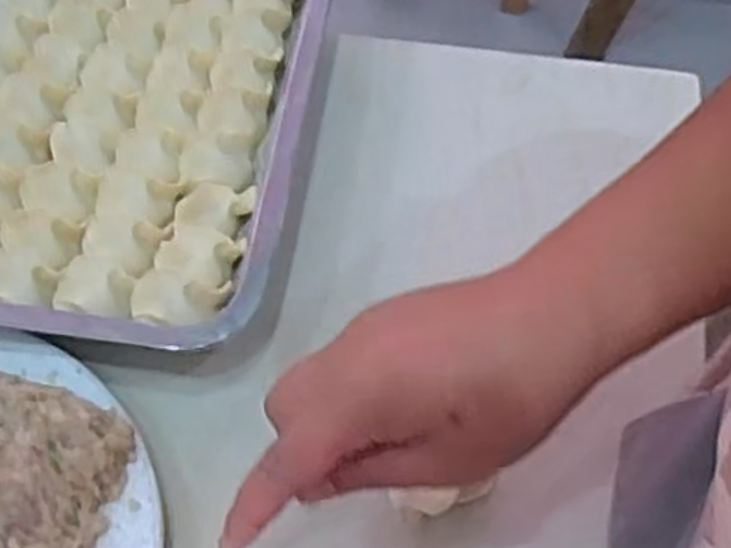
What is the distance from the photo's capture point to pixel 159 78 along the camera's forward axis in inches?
20.14

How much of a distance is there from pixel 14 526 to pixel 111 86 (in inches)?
9.90

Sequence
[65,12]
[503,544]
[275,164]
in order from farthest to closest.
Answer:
[65,12] > [275,164] > [503,544]

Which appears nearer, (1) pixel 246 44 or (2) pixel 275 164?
(2) pixel 275 164

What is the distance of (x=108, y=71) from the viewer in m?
0.515

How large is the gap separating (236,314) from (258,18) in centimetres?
20.5

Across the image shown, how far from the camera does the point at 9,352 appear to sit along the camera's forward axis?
42.1 cm

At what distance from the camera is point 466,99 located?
1.749 ft

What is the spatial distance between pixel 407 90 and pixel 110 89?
16.2 centimetres

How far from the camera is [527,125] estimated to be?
526 mm

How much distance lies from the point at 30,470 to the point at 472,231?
0.804ft

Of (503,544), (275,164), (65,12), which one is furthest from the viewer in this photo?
(65,12)

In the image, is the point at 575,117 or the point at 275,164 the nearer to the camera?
the point at 275,164

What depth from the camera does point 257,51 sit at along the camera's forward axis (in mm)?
518

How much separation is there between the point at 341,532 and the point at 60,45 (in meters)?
0.310

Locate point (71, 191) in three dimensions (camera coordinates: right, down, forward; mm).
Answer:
(-150, -42, 468)

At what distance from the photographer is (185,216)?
0.456 meters

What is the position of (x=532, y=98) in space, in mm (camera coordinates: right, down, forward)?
(88, -94, 537)

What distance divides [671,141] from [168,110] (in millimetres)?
267

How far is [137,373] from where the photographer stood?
1.426 feet

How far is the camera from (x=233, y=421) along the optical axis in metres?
0.425

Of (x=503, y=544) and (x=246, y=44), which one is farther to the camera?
(x=246, y=44)

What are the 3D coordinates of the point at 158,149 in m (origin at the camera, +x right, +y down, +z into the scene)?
(-0.107, -0.063, 0.478)
